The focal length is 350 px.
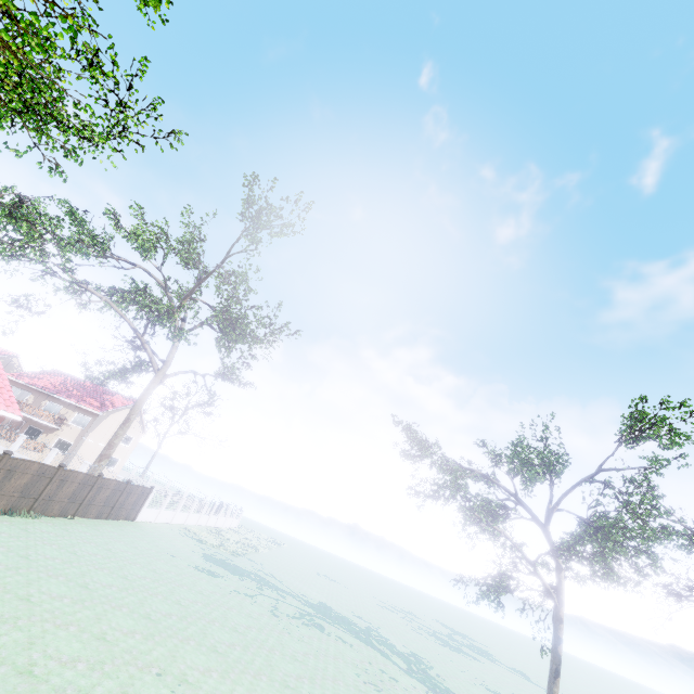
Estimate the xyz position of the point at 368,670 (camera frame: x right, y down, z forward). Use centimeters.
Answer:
(92, 1409, 1511)

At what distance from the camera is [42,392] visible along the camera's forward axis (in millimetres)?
40656

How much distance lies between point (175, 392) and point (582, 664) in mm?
83961

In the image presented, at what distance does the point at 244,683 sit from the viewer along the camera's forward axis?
10008 millimetres

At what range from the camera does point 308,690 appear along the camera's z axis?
1116cm

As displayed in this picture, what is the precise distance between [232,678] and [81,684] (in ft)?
14.0

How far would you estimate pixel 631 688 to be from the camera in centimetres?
5553

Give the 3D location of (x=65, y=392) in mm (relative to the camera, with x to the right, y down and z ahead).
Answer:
(-33629, 5378, 41469)

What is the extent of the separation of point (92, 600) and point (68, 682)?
15.6 ft

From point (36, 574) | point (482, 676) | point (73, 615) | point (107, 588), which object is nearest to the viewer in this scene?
point (73, 615)

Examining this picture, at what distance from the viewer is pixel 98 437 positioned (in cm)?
4078

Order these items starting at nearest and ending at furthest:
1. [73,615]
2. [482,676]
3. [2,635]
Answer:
[2,635] → [73,615] → [482,676]

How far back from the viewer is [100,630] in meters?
9.70

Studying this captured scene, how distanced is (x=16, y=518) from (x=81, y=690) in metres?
13.0

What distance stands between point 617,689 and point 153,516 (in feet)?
210

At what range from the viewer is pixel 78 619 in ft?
32.1

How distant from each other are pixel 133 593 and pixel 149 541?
10039 millimetres

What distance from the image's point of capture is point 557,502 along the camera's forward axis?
680 inches

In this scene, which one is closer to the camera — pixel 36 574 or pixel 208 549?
pixel 36 574

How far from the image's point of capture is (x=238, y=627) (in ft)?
45.6

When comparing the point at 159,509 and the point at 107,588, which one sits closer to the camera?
the point at 107,588

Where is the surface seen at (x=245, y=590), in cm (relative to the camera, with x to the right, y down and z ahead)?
(-573, 1377, 1962)

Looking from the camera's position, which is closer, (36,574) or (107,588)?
(36,574)
